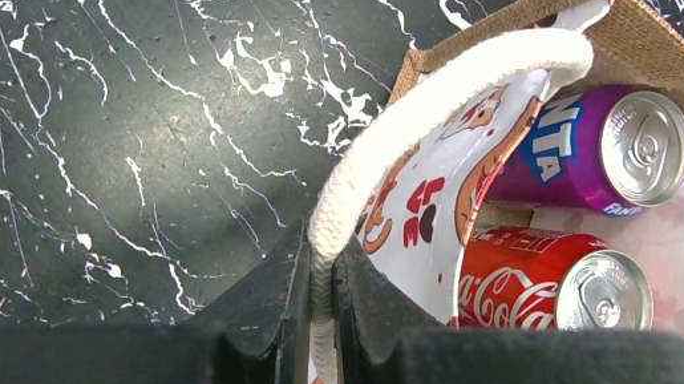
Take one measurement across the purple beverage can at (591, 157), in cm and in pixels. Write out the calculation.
Actual span ≈ 5.7 cm
Endpoints: (585, 207), (600, 87)
Span in the image = √((600 - 585)² + (207 - 87)²) = 121 px
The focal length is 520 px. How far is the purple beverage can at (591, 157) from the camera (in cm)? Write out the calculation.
Depth = focal length · actual span / span in the image = 520 · 5.7 / 121 = 24.5 cm
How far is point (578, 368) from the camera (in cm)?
3.2
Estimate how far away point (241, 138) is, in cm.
29.6
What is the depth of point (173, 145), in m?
0.285
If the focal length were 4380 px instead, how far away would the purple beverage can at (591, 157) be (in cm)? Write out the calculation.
Depth = focal length · actual span / span in the image = 4380 · 5.7 / 121 = 206.3 cm
